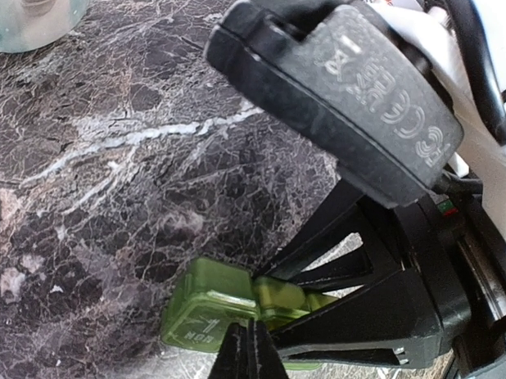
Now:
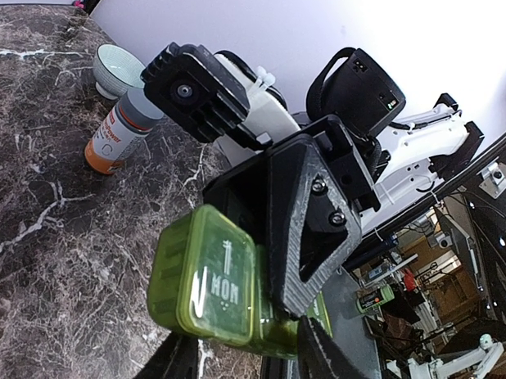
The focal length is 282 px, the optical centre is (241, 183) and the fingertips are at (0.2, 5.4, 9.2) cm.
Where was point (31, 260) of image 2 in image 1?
[254, 157]
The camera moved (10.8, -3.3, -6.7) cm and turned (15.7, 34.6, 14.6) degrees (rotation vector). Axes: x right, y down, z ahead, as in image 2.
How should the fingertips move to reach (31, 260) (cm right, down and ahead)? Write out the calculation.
In image 1: (254, 157)
Lens distortion: too large to triangulate
Depth by eye ≈ 19.7 cm
Right of the camera ≈ -18.8 cm
Down from the camera ≈ 6.9 cm
From the fingertips = (right, down, depth) - fingertips = (-18.8, 6.9, 19.7) - (0.2, 5.4, 9.2) = (-19.0, 1.5, 10.5) cm
Between the fingers? no
